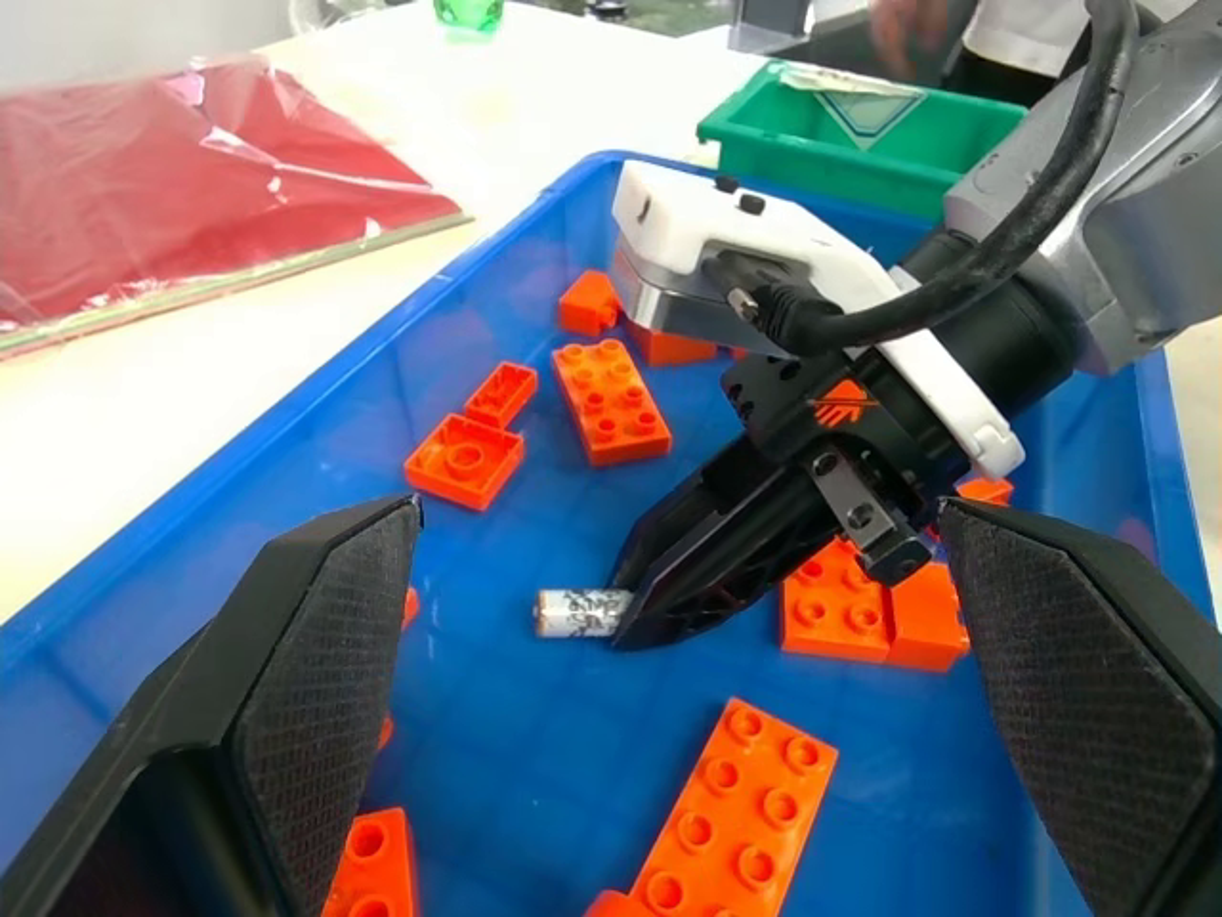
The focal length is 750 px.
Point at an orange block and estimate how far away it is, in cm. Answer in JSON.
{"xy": [621, 425], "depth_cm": 27.6}
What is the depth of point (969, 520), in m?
0.093
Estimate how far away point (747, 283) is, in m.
0.141
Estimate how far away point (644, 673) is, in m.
0.215
